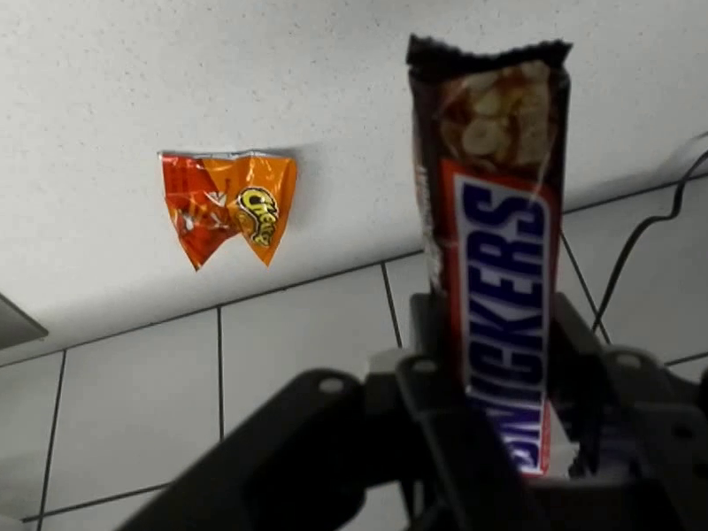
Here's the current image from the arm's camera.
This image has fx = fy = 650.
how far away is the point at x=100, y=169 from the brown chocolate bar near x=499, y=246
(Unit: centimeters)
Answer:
52.5 cm
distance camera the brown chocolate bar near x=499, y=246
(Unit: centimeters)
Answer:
13.3 cm
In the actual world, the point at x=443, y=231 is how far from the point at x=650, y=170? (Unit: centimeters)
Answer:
64.0 cm
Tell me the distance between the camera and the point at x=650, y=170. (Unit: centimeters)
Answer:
69.1 cm
